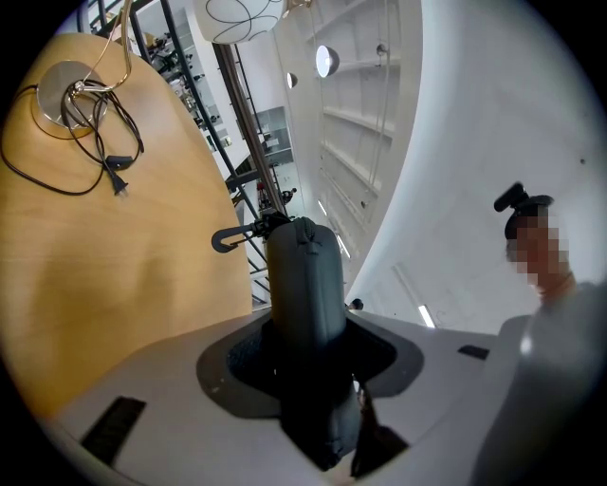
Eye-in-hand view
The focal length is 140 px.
what is distance between the dark case located at (303, 285) and the point at (431, 242)
I need it in m. -> 3.32 m
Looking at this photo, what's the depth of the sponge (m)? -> No sponge visible
From the camera's point of view, is the point at (209, 196) more than 0.27 m away? (Y/N) -> Y
How far does the camera sit from the point at (284, 299) (m)? -> 0.07 m
